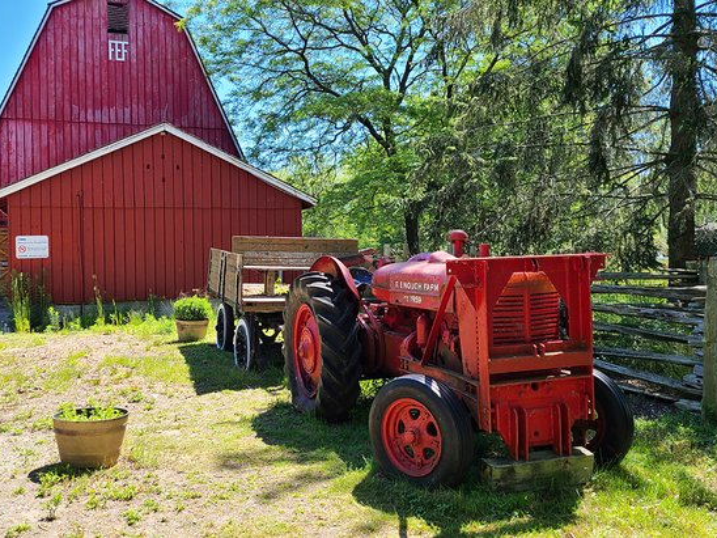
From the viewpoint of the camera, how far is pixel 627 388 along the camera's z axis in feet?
22.8

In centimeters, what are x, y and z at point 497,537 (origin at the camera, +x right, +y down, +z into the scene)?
(77, 149, 367)

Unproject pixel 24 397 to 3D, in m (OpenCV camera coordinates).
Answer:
(-3.90, 1.50, 7.39)

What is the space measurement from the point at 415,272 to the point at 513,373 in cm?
122

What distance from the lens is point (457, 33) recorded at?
33.1 feet

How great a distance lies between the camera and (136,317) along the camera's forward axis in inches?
539

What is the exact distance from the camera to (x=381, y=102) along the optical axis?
59.0ft

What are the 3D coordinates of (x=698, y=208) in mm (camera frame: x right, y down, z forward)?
(4514, -802, 8942)

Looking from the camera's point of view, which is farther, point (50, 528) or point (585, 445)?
point (585, 445)

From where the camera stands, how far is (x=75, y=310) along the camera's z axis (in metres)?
14.6

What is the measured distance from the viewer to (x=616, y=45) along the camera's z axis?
8689 mm

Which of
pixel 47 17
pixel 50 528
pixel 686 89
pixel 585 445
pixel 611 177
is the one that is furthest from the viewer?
pixel 47 17

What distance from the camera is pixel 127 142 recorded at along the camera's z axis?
49.7 ft

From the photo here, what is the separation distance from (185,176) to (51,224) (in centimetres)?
331

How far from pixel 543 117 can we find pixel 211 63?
1344cm

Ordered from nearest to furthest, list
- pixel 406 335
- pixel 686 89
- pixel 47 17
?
pixel 406 335, pixel 686 89, pixel 47 17

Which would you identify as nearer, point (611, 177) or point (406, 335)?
point (406, 335)

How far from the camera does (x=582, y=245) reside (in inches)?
368

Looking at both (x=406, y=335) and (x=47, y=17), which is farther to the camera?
(x=47, y=17)

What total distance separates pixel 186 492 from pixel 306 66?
17.7 metres

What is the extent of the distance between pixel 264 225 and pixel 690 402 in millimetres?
12163

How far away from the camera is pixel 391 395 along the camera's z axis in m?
4.50

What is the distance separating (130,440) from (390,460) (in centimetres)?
252
